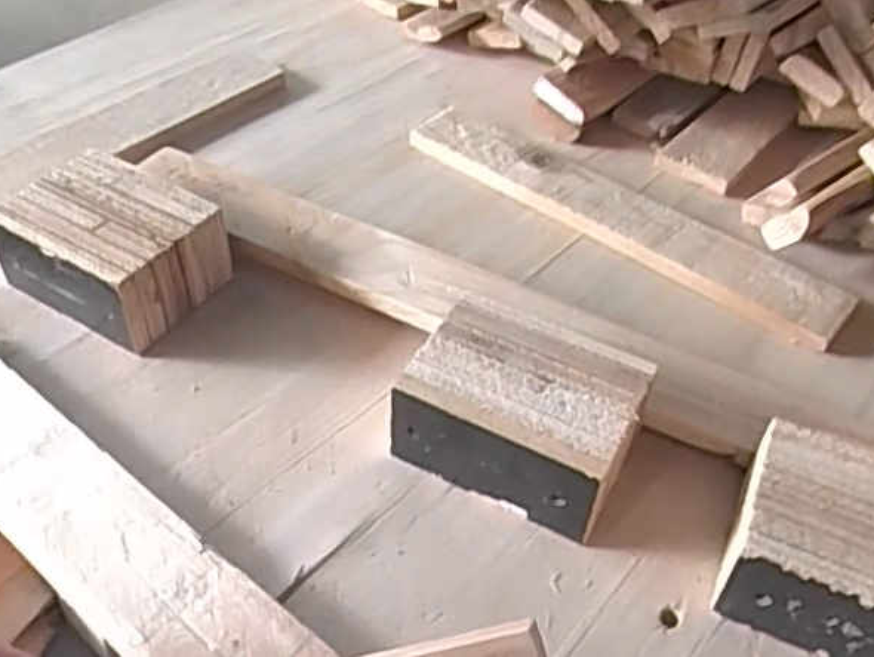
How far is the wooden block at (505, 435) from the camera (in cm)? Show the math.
Edge pixels: (411, 358), (625, 458)
Physical span ≈ 13.1 cm
Span in the image = sqrt((625 - 411)^2 + (458 - 358)^2) = 236 px
Focal length ≈ 920 px
Distance from the camera = focal length * physical span / span in the image = 920 * 13.1 / 236 = 51.1 cm
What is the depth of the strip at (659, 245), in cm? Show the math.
Edge pixels: (424, 119), (841, 327)
Physical span ≈ 35.1 cm
Span in the image = sqrt((841 - 424)^2 + (327 - 119)^2) = 466 px
Distance from the camera = focal length * physical span / span in the image = 920 * 35.1 / 466 = 69.3 cm
